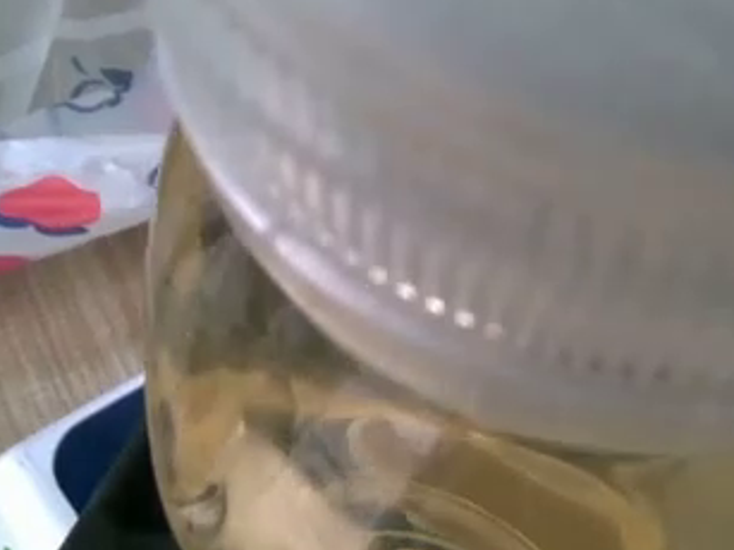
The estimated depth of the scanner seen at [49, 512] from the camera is 18 centimeters.
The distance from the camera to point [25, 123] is 28 centimeters.
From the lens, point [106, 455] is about 19 centimeters away.
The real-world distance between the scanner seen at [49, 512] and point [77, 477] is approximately 1 centimeter.
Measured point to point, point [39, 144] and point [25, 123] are 7 centimeters apart.
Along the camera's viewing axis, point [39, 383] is 24 centimeters out.
